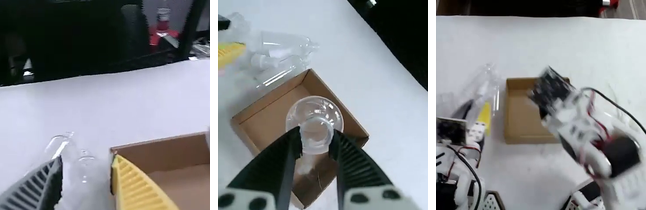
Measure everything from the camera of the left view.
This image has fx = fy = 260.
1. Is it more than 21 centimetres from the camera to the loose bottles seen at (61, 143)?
yes
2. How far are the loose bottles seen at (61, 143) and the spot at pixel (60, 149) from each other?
0.9 centimetres
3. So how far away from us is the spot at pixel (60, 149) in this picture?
30.3 centimetres
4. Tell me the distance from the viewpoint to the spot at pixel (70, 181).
27.5 centimetres
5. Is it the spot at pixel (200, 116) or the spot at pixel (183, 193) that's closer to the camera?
the spot at pixel (183, 193)
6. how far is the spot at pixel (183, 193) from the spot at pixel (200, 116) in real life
12.2 centimetres
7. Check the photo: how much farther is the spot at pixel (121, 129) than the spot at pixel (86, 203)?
7.4 centimetres
